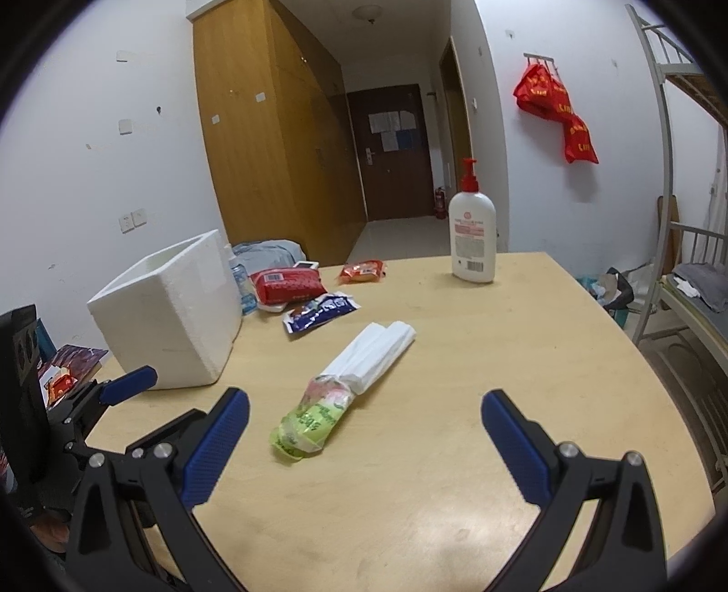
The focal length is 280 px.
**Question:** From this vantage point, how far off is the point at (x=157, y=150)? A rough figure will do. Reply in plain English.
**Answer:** Around 104 cm.

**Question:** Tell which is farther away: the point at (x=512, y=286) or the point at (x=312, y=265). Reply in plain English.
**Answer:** Looks like the point at (x=312, y=265).

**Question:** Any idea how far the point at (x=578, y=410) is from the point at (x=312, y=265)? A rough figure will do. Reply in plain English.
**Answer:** About 53 cm apart.

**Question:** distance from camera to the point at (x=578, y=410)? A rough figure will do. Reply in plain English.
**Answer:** Approximately 19 cm.

